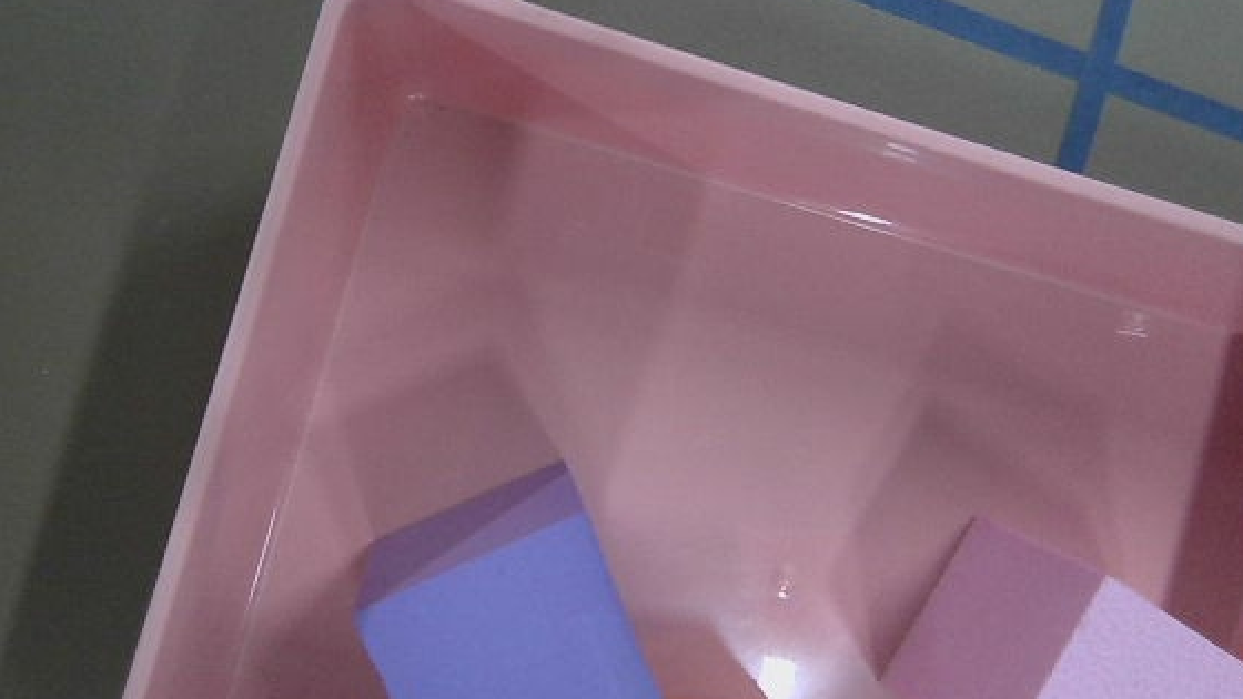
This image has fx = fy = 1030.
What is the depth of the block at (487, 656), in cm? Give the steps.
Real size ≈ 5.7 cm
Endpoints: (390, 696), (621, 603)
Apparent size = √((621 - 390)² + (696 - 603)²) = 249 px
Depth = focal length × real size / apparent size = 1030 × 5.7 / 249 = 23.6 cm
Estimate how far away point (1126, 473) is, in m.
0.33
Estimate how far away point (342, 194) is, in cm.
26.4
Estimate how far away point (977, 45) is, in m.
0.33
